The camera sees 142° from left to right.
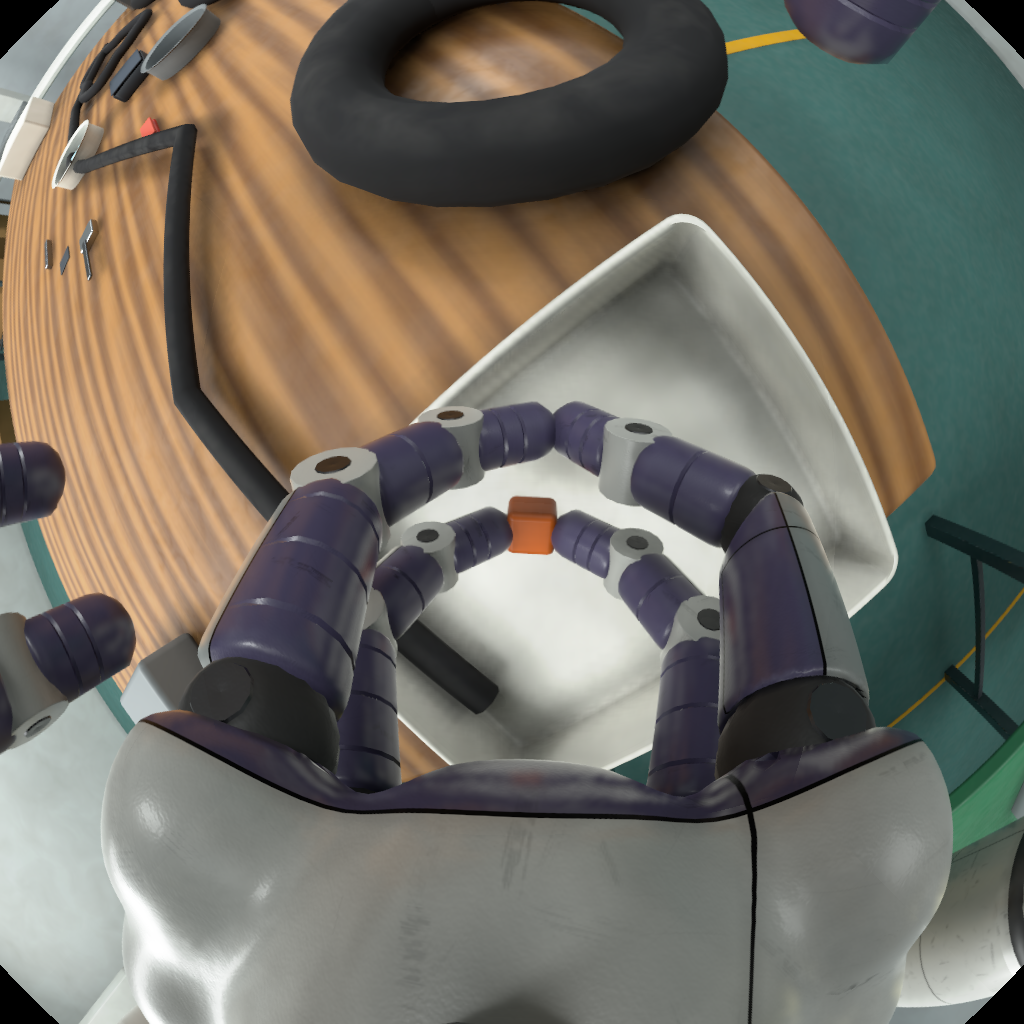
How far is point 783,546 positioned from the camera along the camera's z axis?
0.262ft

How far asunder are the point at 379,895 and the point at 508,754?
0.319 metres

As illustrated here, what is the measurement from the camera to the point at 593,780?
0.133ft

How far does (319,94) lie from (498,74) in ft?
0.469

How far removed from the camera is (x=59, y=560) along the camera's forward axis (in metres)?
0.443

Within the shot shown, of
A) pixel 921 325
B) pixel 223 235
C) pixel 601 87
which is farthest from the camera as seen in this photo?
pixel 921 325

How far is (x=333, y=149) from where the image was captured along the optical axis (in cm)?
17.1

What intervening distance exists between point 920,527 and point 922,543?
67 mm

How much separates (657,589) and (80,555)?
2.691ft

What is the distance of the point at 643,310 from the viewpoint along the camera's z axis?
224 millimetres

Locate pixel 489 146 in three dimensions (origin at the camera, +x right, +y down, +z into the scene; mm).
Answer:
(-12, -195, 158)

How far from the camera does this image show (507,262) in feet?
0.777

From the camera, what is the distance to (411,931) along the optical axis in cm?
2.0

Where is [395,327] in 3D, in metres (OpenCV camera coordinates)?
(-0.081, -0.128, 0.258)

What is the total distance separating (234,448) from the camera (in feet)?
0.865

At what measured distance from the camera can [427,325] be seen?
0.837 feet

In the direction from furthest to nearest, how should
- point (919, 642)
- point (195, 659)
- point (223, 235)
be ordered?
point (919, 642) → point (195, 659) → point (223, 235)

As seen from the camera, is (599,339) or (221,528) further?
(221,528)

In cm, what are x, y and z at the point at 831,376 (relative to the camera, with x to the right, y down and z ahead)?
(22.3, -9.5, 21.6)

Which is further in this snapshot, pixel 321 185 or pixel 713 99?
pixel 321 185

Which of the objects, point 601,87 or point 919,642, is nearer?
point 601,87

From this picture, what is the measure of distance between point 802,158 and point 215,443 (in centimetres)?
166.5

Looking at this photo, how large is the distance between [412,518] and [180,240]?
1.153 feet
